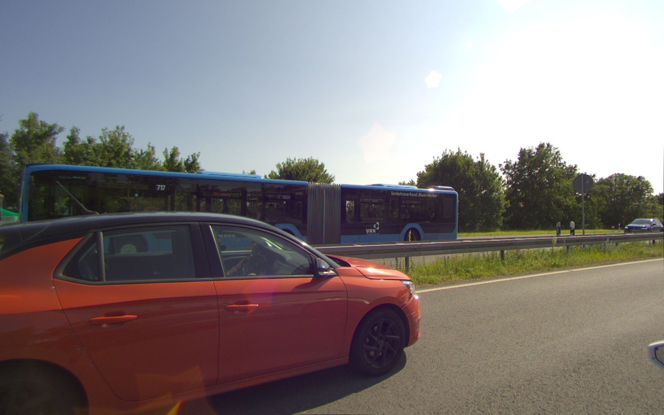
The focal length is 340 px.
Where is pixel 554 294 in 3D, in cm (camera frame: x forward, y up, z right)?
(653, -155, 422)

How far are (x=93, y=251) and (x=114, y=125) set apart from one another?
2569cm

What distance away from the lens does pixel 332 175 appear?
1733 inches

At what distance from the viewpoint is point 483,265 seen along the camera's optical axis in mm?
9397

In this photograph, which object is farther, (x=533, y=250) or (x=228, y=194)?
(x=228, y=194)

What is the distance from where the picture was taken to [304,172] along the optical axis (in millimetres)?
38835

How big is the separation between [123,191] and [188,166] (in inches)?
700

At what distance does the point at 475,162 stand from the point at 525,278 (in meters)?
39.2

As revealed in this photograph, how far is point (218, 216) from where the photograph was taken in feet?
40.5

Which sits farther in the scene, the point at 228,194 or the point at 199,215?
the point at 228,194

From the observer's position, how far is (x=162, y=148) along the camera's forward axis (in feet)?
87.8

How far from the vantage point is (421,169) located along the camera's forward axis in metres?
55.8

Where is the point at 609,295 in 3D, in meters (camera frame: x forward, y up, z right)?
(6.39, -1.55, 5.16)

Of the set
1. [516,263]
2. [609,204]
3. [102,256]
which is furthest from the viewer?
[609,204]

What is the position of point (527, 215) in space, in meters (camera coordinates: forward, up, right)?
(49.39, -0.75, 28.02)

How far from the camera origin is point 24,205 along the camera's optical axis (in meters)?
14.2

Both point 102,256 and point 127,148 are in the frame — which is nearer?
point 102,256

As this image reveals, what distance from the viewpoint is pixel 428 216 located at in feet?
57.1

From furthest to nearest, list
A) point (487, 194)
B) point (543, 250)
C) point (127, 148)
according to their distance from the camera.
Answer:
point (487, 194), point (127, 148), point (543, 250)

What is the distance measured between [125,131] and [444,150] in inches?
1436

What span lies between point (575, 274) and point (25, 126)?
86.8 ft

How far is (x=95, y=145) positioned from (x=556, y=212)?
5425 centimetres

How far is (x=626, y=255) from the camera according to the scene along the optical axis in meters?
12.8
